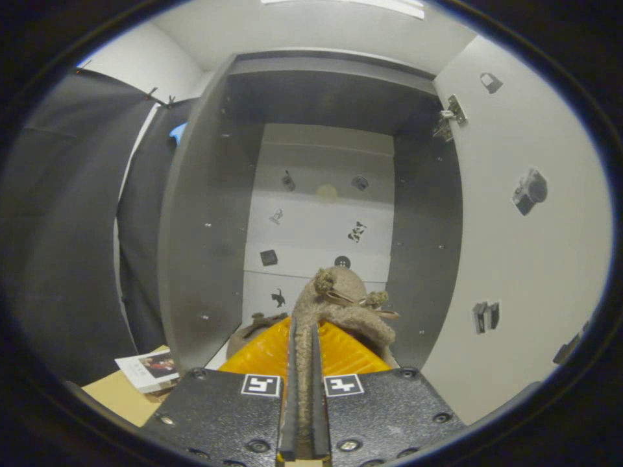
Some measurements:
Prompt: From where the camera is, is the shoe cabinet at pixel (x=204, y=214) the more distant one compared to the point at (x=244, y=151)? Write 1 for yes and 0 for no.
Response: 0

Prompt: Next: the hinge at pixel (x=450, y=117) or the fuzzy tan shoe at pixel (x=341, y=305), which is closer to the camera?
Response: fuzzy tan shoe

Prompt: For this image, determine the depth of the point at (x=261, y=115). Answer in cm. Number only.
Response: 42.9

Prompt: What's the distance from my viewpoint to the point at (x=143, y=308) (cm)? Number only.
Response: 60.9

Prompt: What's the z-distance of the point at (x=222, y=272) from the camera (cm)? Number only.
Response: 34.0

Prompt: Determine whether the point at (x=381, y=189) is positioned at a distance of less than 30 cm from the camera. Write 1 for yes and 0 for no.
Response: 0

